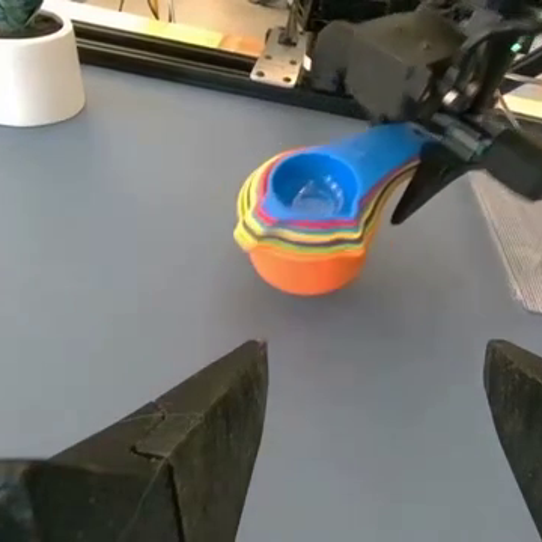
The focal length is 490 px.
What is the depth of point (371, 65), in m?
0.25
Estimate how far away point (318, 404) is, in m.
0.28
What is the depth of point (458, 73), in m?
0.24
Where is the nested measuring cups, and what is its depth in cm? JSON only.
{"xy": [303, 228], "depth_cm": 26.8}
